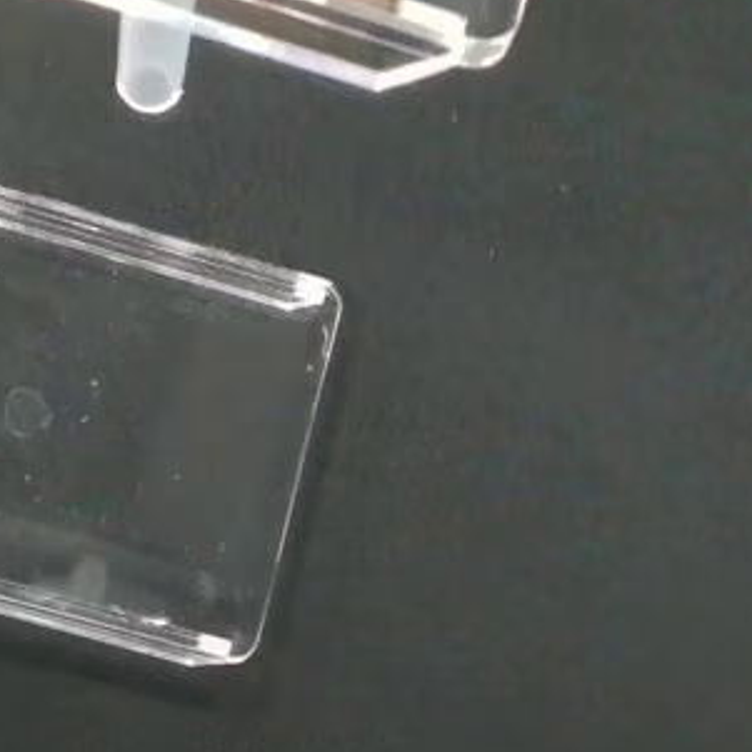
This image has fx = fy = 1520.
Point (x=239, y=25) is 17.8cm above the table.
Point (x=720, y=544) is 0.0cm above the table.
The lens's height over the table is 30.8cm.
